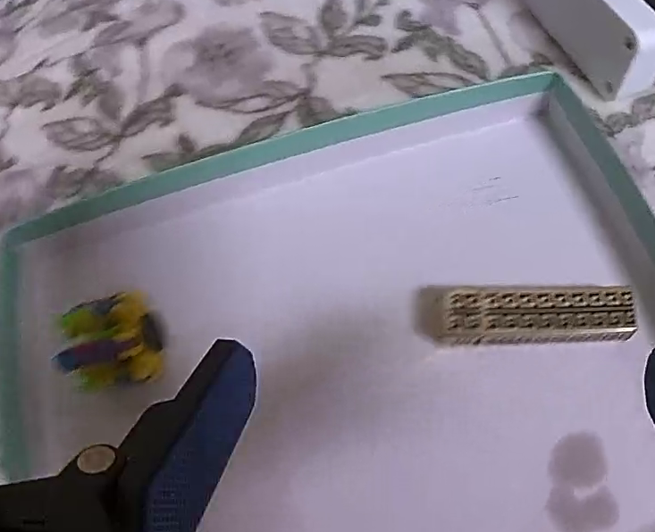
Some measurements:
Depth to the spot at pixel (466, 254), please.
About 23.5 cm

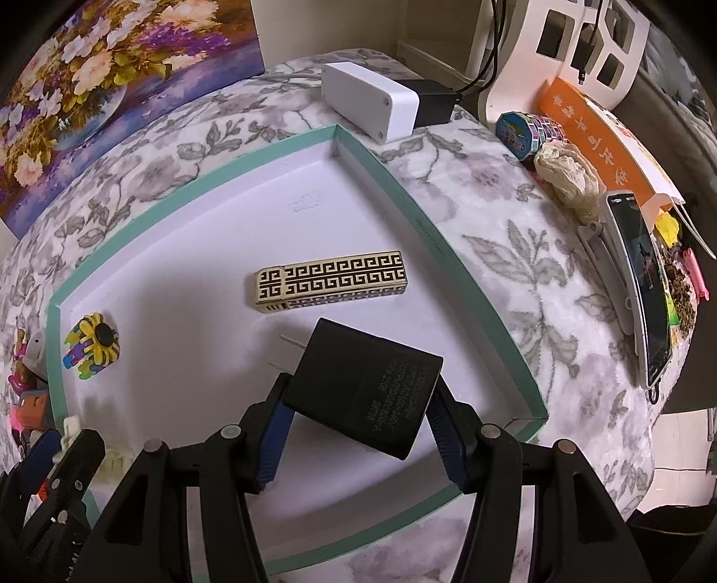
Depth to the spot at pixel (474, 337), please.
About 14.1 cm

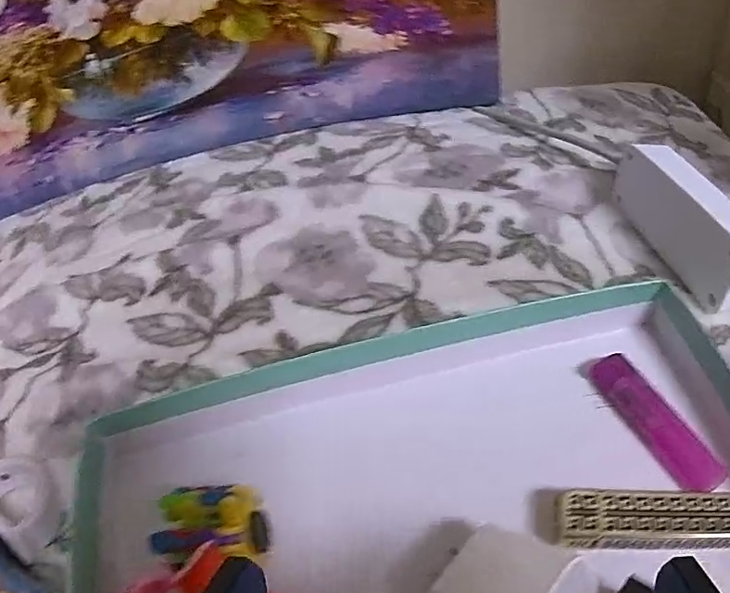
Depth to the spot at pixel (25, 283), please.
About 38.6 cm

